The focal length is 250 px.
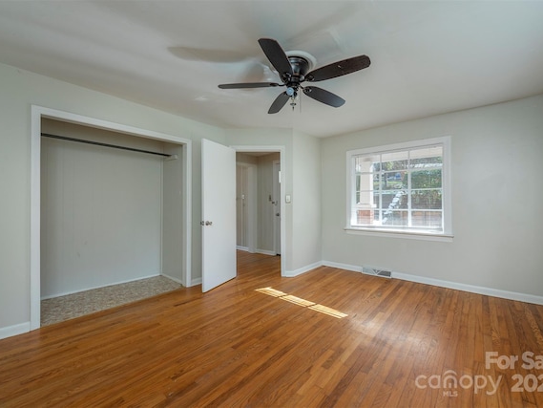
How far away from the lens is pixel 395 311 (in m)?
2.64

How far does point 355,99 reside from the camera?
2.83 metres

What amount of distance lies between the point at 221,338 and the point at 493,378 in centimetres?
204

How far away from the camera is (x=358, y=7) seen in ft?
4.90

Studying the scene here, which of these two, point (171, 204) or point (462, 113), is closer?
point (462, 113)

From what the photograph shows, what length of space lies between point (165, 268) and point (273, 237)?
7.89 feet

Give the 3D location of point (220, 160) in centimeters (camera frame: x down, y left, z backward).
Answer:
(-64, 73, -362)

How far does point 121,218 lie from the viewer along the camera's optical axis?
3726 mm

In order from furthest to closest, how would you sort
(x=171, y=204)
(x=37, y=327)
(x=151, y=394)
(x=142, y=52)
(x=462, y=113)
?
(x=171, y=204) → (x=462, y=113) → (x=37, y=327) → (x=142, y=52) → (x=151, y=394)

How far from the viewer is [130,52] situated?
2.02 meters

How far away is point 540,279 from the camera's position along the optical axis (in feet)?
8.89

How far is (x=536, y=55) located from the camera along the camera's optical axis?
77.6 inches

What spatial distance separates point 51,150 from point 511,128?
563cm

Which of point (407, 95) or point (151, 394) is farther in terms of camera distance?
point (407, 95)

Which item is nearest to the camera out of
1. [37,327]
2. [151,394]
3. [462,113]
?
[151,394]

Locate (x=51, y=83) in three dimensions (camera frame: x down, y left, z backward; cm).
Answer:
(-119, 217, -249)

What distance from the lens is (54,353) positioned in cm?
203

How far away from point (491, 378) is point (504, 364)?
25 centimetres

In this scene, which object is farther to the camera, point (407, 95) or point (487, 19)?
point (407, 95)

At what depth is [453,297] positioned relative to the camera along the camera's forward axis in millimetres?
2973

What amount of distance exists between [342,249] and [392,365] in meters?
2.61

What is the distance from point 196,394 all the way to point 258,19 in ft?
7.98

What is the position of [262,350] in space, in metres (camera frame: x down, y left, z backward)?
(1.20, 0.07, -2.01)
